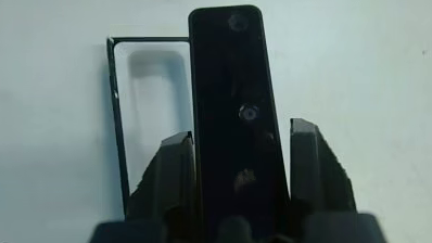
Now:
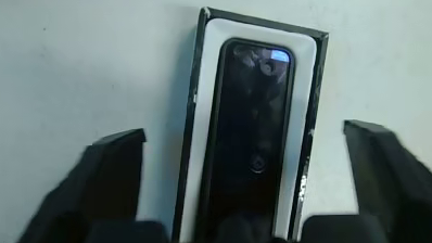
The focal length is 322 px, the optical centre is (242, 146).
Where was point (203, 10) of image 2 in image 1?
[108, 39]
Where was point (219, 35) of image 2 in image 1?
[124, 53]
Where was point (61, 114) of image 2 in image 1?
[24, 137]
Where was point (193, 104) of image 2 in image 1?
[117, 101]
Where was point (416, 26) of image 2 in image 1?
[267, 26]
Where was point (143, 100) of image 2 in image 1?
[84, 114]
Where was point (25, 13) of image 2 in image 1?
out of view
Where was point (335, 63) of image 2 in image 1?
hidden
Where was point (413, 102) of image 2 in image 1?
[283, 76]
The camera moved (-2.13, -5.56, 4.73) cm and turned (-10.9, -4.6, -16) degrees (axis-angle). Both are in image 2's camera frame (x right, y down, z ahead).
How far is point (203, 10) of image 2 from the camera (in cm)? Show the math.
Same point in image 1: (108, 39)
Lens distortion: small
Corrected for the turn = (108, 39) rotated by (10.9, 4.6, 16) degrees = (171, -63)
Disparity in y = -63 − 10 = -73 px
Pixels from centre = -63 − 146 = -209 px
Depth = (focal length × move down − pixels from centre × move ahead) ÷ disparity = (322 × (-5.56) − (-209) × 4.73) ÷ (-73) = (-1790.32 − (-988.57)) ÷ (-73) = -801.75 ÷ (-73) = 11.0 cm
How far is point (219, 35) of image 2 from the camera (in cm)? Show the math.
Same point in image 1: (124, 53)
Lens distortion: small
Corrected for the turn = (124, 53) rotated by (10.9, 4.6, 16) degrees = (184, -43)
Disparity in y = -43 − 35 = -78 px
Pixels from centre = -43 − 146 = -189 px
Depth = (focal length × move down − pixels from centre × move ahead) ÷ disparity = (322 × (-5.56) − (-189) × 4.73) ÷ (-78) = (-1790.32 − (-893.97)) ÷ (-78) = -896.35 ÷ (-78) = 11.5 cm
